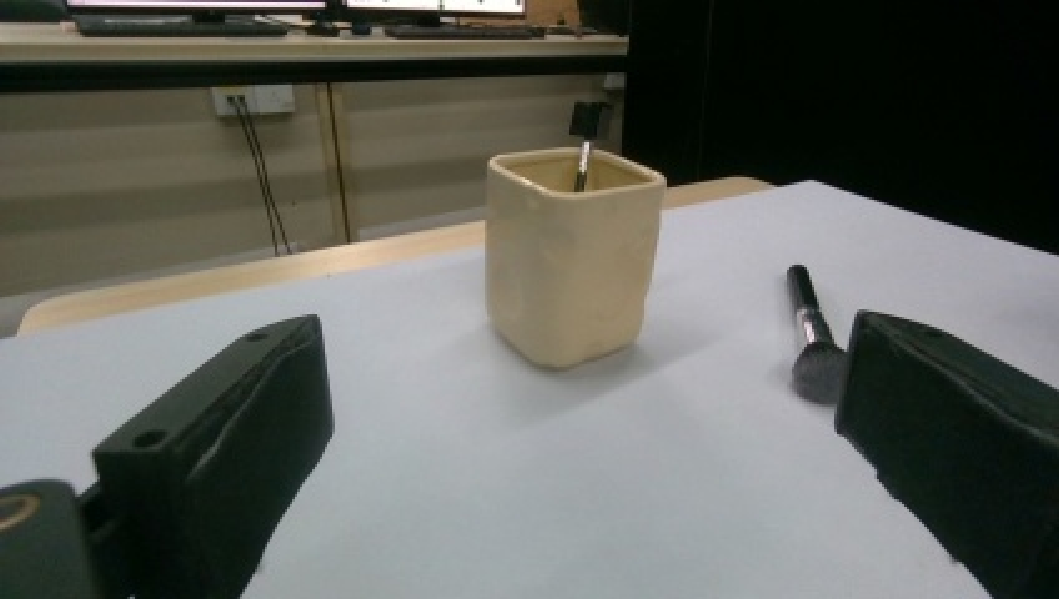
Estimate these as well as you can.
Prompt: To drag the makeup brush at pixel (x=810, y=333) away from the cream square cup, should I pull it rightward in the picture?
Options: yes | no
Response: yes

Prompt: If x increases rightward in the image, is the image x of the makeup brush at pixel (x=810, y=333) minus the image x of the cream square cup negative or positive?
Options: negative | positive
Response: positive

